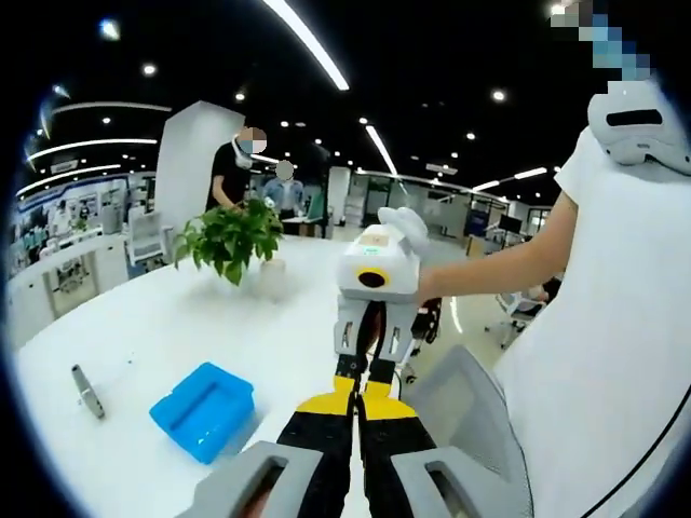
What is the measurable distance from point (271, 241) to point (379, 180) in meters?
4.77

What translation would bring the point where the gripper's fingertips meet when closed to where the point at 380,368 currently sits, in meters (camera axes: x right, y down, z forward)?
(0.016, 0.021, 0.081)

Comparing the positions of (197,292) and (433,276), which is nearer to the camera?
(433,276)

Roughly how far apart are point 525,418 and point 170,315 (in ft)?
2.75

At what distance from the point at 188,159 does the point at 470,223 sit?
5615 mm

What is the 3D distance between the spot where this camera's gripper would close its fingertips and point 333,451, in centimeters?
5.9

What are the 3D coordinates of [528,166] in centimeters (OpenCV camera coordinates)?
(351.9, -238.5, 330.4)

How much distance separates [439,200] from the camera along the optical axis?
15.856ft

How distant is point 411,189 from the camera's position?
4849 mm

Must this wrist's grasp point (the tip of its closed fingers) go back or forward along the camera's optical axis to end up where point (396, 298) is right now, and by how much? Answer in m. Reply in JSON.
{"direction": "forward", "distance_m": 0.100}

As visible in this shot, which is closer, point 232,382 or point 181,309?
point 232,382

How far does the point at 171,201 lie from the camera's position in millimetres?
2161

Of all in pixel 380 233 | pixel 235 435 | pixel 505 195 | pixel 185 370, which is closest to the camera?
pixel 380 233

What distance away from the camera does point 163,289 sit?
2.113 feet

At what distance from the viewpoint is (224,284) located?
77.9cm

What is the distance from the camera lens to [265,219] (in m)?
0.67

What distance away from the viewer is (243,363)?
431mm

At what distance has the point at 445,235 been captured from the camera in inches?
196.86

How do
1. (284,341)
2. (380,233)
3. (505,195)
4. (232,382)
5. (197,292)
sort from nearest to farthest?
(380,233)
(232,382)
(284,341)
(197,292)
(505,195)

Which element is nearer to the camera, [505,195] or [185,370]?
[185,370]

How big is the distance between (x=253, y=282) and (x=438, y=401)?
0.79 m

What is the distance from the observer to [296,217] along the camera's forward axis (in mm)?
1926

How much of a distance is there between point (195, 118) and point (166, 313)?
3178mm

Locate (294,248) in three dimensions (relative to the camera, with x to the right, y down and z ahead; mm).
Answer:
(-417, -212, 1425)

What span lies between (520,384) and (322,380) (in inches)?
14.27

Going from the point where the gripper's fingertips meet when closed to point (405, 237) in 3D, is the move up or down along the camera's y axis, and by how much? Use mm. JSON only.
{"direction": "up", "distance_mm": 96}

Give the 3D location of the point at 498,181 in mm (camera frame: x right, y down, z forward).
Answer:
(3348, -2398, 4353)
